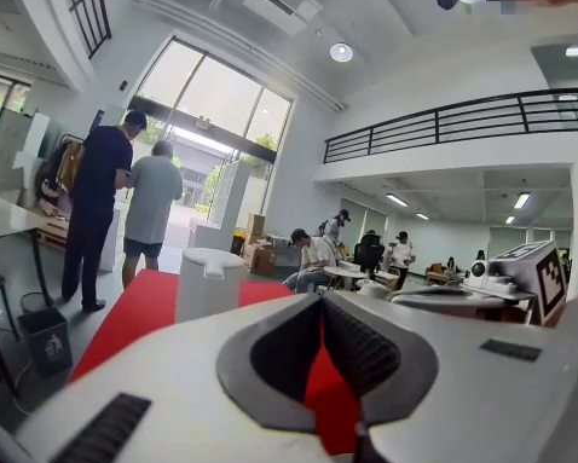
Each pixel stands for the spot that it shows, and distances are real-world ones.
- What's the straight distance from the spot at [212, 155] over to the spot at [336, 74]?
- 12.5 ft
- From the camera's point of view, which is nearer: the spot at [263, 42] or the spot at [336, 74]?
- The spot at [263, 42]
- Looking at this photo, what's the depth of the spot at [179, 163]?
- 10.1 ft
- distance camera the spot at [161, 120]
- 8.7 ft
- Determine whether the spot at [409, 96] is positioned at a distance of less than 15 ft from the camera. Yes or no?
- Yes
